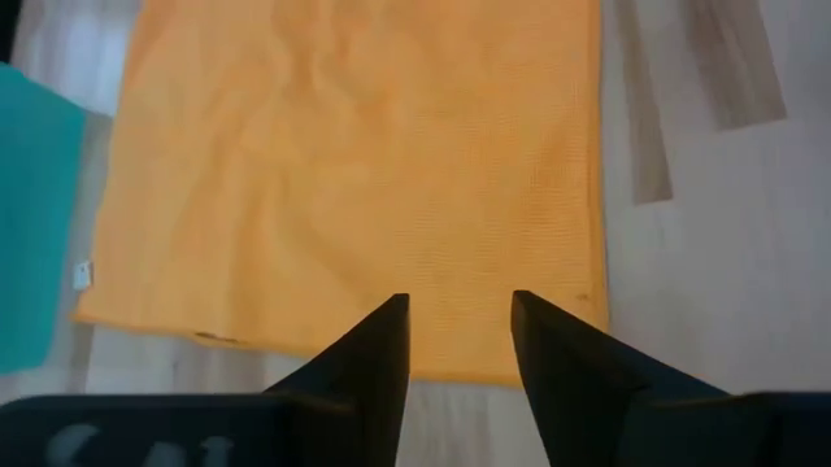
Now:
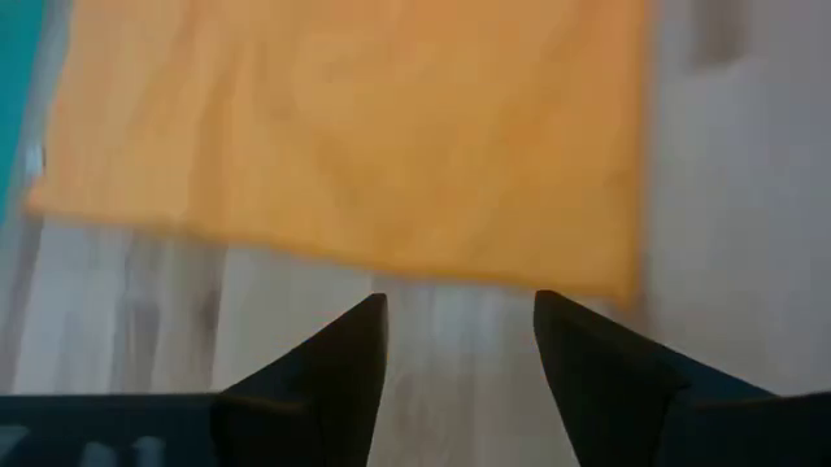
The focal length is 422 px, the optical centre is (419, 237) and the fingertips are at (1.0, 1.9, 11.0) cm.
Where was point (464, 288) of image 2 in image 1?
[471, 386]
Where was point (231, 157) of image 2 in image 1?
[263, 273]
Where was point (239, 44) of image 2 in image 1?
[263, 171]
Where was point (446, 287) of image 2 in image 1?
[456, 385]
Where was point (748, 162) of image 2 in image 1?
[689, 279]
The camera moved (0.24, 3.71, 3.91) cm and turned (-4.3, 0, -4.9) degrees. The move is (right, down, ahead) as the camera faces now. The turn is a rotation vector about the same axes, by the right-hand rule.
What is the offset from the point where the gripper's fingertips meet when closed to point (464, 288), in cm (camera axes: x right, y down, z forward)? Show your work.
Same point in image 1: (471, 386)
Lens distortion: small
Without the rotation = (471, 386) rotated by (4.3, 0, 4.9) degrees = (458, 355)
Shift in y = 355 - 288 = 67 px
Pixels from centre = 355 - 237 = 118 px
Depth = (focal length * move down - pixels from centre * move ahead) / shift = (422 * 3.71 - 118 * 3.91) / 67 = (1565.62 - 461.38) / 67 = 1104.24 / 67 = 16.5 cm
Right of the camera = (x - centre x) * depth / focal length = (464 - 419) * 16.5 / 422 = 1.8 cm
Down from the camera = (y - centre y) * depth / focal length = (288 - 237) * 16.5 / 422 = 2.0 cm
Offset = (right, down, depth) - fingertips = (1.8, 2.0, 16.5) - (1.0, 1.9, 11.0) = (0.8, 0.1, 5.5) cm
Between the fingers? no
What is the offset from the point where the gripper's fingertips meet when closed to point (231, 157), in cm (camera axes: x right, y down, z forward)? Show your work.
Same point in image 1: (263, 273)
Lens distortion: small
Without the rotation = (263, 273) rotated by (4.3, 0, 4.9) degrees = (262, 228)
Shift in y = 228 - 157 = 71 px
Pixels from centre = 228 - 237 = -9 px
Depth = (focal length * move down - pixels from centre * move ahead) / shift = (422 * 3.71 - (-9) * 3.91) / 71 = (1565.62 - (-35.19)) / 71 = 1600.81 / 71 = 22.5 cm
Right of the camera = (x - centre x) * depth / focal length = (231 - 419) * 22.5 / 422 = -10.0 cm
Down from the camera = (y - centre y) * depth / focal length = (157 - 237) * 22.5 / 422 = -4.3 cm
Offset = (right, down, depth) - fingertips = (-10.0, -4.3, 22.5) - (1.0, 1.9, 11.0) = (-11.0, -6.2, 11.5) cm
Between the fingers? no
